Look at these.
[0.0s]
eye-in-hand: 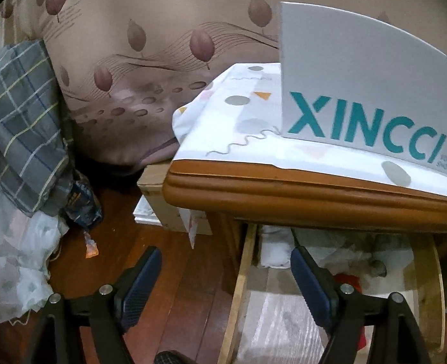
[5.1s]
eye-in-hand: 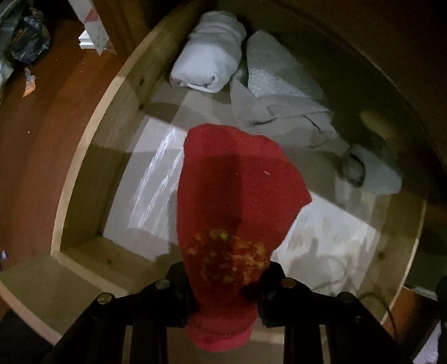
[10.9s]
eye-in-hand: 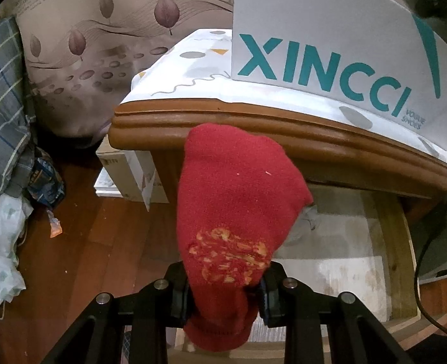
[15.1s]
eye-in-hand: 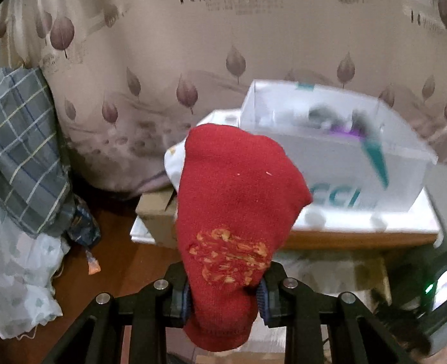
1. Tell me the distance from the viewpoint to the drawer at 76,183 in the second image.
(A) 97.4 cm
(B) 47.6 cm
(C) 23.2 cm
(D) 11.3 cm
D
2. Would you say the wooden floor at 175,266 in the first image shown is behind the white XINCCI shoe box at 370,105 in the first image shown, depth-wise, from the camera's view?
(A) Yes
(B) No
A
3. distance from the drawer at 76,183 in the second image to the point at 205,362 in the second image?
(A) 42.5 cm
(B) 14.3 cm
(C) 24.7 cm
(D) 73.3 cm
C
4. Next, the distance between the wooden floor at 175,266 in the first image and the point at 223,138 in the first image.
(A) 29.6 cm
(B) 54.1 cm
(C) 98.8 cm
B
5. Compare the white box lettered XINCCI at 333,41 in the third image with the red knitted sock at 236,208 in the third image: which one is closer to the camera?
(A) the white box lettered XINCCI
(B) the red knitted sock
B
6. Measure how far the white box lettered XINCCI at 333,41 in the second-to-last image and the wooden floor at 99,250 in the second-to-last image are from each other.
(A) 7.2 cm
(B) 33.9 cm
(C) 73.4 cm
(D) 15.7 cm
C
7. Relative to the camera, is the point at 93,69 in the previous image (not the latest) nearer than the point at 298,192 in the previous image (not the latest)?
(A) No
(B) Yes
A
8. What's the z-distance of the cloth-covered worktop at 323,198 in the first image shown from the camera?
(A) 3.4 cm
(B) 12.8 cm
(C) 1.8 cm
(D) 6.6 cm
B
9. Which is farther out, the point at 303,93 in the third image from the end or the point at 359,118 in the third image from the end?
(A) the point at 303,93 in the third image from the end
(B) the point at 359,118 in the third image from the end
B
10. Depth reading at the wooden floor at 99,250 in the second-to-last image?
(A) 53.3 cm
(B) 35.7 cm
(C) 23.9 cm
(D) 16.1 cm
A
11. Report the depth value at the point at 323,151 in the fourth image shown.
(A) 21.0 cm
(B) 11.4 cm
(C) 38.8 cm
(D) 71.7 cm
A
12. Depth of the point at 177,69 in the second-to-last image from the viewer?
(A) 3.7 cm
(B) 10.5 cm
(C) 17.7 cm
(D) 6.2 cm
C
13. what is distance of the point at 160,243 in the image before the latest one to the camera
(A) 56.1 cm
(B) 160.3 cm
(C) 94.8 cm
A
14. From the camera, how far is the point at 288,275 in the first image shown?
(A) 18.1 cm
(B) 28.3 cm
B
